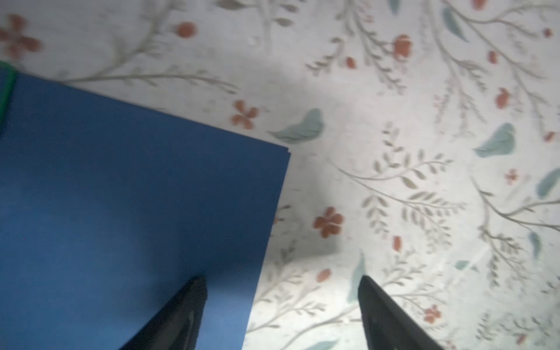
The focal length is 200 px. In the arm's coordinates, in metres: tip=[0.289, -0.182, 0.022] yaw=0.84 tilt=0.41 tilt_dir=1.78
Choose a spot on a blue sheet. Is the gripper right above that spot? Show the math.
Blue sheet: at (138, 196)
Spot straight below the gripper: (275, 272)
Error right in the picture ≈ -0.060 m
Error up in the picture ≈ 0.043 m
Picture right, in the arm's axes = (cos(yaw), sin(yaw)) = (cos(0.84), sin(0.84)) = (0.667, 0.745)
Picture up, in the arm's axes = (-sin(yaw), cos(yaw)) = (-0.745, 0.667)
Move = error right × picture right + error up × picture up = -0.060 × (0.667, 0.745) + 0.043 × (-0.745, 0.667) = (-0.072, -0.016) m
New position = tip + move = (0.289, -0.182) + (-0.072, -0.016) = (0.217, -0.198) m
Distance to move = √((-0.072)² + (-0.016)²) = 0.074 m
Lined up (within 0.02 m)? 0.074 ≥ 0.02, so no
